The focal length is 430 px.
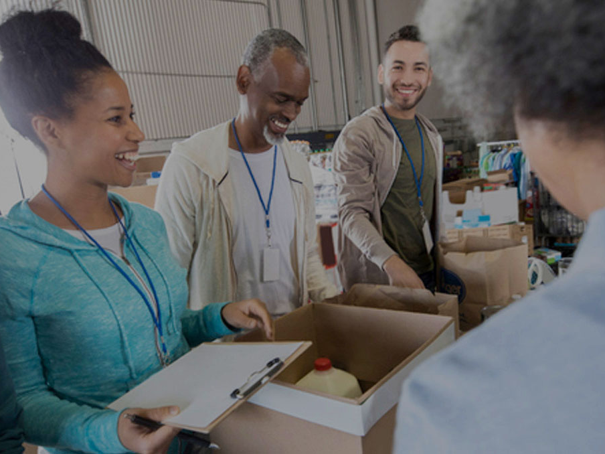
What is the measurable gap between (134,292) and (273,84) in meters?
0.82

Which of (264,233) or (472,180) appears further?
(472,180)

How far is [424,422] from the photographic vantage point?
12.6 inches

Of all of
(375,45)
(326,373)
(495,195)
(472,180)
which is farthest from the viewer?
(375,45)

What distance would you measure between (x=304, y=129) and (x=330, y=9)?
6.58 feet

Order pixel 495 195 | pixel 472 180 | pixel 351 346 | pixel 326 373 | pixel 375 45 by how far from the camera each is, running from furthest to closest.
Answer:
pixel 375 45 → pixel 472 180 → pixel 495 195 → pixel 351 346 → pixel 326 373

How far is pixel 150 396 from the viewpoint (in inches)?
27.7

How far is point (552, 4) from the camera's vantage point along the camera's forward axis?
0.31 metres

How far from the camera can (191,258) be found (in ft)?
4.66

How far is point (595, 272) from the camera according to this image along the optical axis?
0.99 ft

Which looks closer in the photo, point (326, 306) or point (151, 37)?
point (326, 306)

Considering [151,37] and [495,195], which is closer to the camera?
[495,195]

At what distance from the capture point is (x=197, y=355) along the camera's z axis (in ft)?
2.65

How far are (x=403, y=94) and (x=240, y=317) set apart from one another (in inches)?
45.1

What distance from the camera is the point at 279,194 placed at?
1.51 m

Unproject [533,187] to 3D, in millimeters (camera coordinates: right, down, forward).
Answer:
(2396, -407, 4500)

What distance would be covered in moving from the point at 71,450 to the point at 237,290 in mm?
702

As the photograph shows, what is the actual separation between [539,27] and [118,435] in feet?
2.40

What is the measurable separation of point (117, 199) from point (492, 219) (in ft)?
9.89

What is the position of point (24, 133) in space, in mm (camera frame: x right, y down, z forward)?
(-556, -187, 869)

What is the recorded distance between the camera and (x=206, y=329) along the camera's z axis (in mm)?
1066

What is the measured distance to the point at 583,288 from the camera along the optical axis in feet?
0.98

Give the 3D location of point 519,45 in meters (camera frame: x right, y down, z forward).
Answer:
(0.17, -0.14, 0.33)
